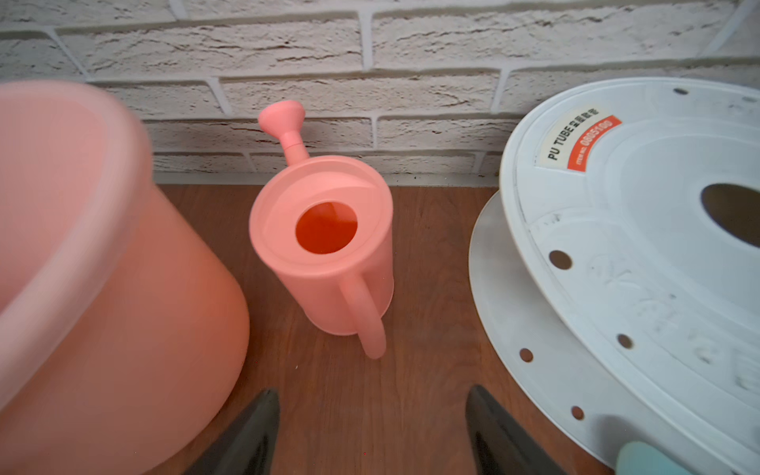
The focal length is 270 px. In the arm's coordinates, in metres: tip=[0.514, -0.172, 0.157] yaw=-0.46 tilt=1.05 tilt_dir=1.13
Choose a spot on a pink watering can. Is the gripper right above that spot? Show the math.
Pink watering can: at (323, 208)
Going straight down, the gripper lands at: (380, 416)
Error right in the picture ≈ -0.037 m
Error up in the picture ≈ 0.112 m
Picture right, in the arm's axes = (cos(yaw), sin(yaw)) = (cos(-0.46), sin(-0.46)) = (0.896, -0.444)
Picture up, in the arm's axes = (-sin(yaw), cos(yaw)) = (0.444, 0.896)
Move = error right · picture right + error up · picture up = -0.037 · (0.896, -0.444) + 0.112 · (0.444, 0.896) = (0.017, 0.117) m
Target = tip + move = (0.514, -0.172) + (0.017, 0.117) = (0.531, -0.055) m
Length of the move = √(0.017² + 0.117²) = 0.118 m
Lined up (within 0.02 m)? 0.118 ≥ 0.02, so no
